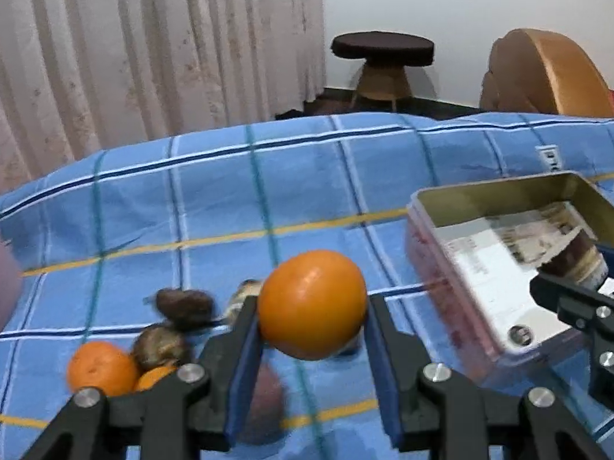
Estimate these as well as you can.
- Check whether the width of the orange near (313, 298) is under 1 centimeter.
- nope
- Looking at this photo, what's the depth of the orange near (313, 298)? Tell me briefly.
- About 9.8 centimeters.
